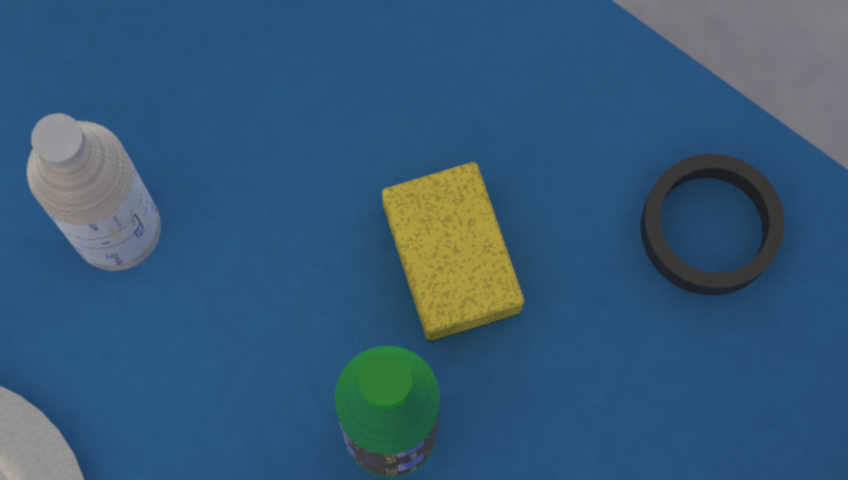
What is the distance between the camera and the bottle at column 92, row 192? Answer: Roughly 98.2 cm
does the sponge at column 452, row 252 exceed 40 cm in distance from the camera
(yes/no) Answer: Yes
What's the range from the camera to the point at column 246, row 410? Answer: Roughly 109.9 cm
How far apart, point to point, are the sponge at column 452, row 252 and the bottle at column 92, row 192? Answer: Roughly 25.1 cm
Quick sanity check: the point at column 638, row 333 more than 70 cm out from the camera? (yes/no) Answer: Yes
Estimate, in the real 3D scene, the distance from the point at column 638, row 333 to the point at column 456, row 289. Answer: Roughly 13.4 cm
How much is the distance from the point at column 719, row 114 to the point at column 246, row 410? Answer: Roughly 39.9 cm
